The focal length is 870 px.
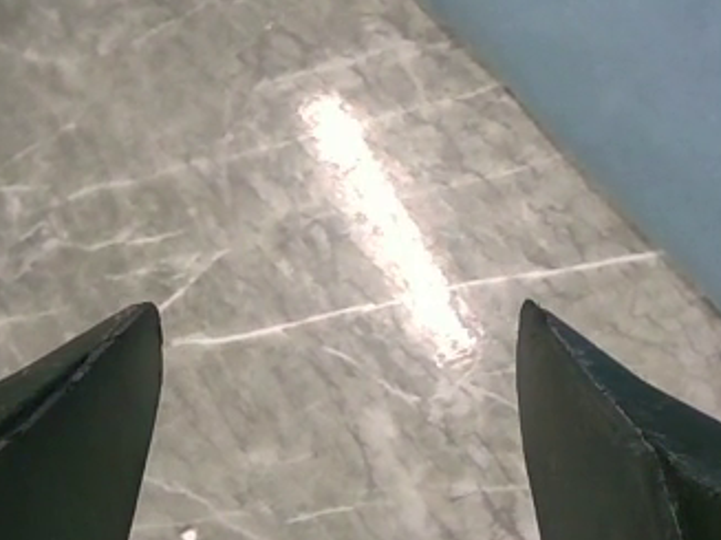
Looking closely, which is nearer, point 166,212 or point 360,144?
point 360,144

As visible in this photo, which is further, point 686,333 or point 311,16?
point 311,16

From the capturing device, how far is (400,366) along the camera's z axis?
33.8 centimetres

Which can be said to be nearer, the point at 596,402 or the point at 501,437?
the point at 596,402

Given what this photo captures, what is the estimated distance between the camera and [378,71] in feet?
1.164

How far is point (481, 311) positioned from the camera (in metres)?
0.325

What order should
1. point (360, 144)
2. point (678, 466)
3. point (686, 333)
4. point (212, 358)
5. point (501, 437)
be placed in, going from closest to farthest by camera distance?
1. point (678, 466)
2. point (686, 333)
3. point (501, 437)
4. point (360, 144)
5. point (212, 358)

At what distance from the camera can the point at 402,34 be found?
0.351 meters

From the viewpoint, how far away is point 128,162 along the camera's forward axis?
410 millimetres

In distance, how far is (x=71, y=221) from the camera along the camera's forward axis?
0.423 m

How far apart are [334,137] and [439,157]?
0.049m

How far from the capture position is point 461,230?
332 mm

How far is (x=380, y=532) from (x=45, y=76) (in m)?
0.283

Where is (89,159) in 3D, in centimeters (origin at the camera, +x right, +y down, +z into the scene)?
(-13.3, -5.4, 42.2)

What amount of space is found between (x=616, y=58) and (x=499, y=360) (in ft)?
0.377

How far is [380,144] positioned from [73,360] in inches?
9.73

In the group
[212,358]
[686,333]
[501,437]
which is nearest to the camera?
[686,333]

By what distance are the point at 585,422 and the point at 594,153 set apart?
210mm

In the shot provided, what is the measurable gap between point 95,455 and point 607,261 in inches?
8.96

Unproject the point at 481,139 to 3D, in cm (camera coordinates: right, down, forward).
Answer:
(4.7, -5.0, 33.2)

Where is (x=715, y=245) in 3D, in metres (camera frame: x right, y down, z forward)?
(0.112, -0.008, 0.273)

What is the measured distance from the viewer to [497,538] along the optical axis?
315 mm

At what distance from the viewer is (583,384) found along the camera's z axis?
106 millimetres
